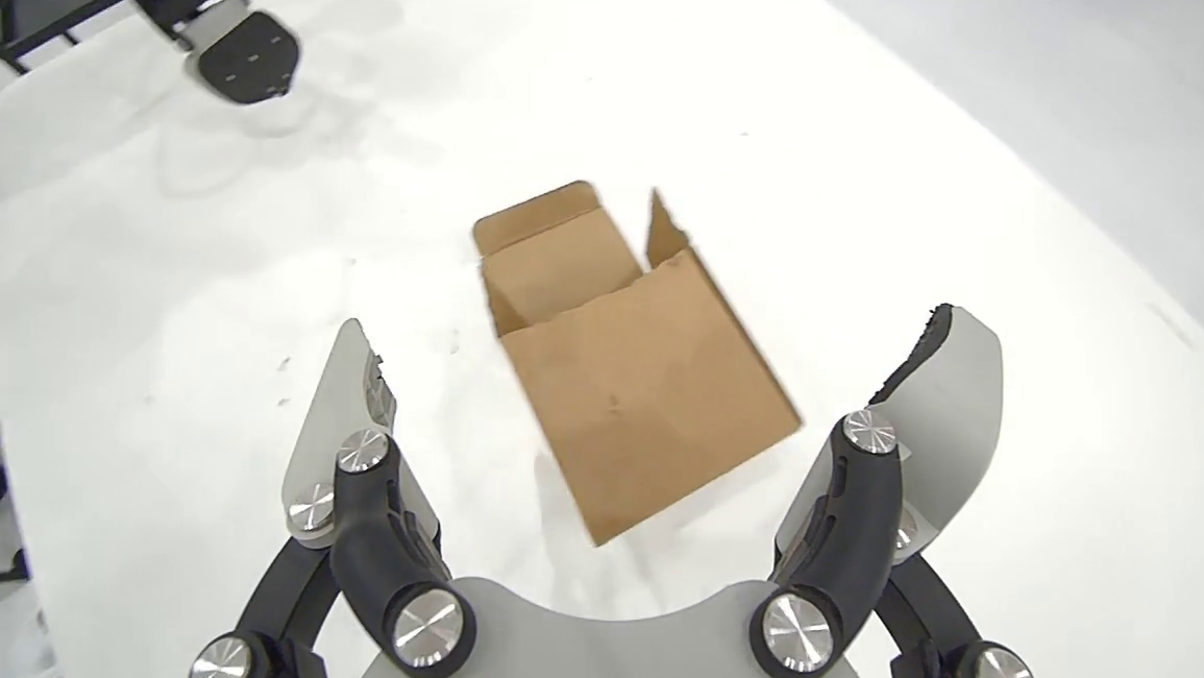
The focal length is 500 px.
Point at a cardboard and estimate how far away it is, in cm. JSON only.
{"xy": [650, 392], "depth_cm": 18.4}
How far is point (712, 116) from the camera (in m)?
0.33
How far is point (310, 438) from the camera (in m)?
0.09
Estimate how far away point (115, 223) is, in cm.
29.8
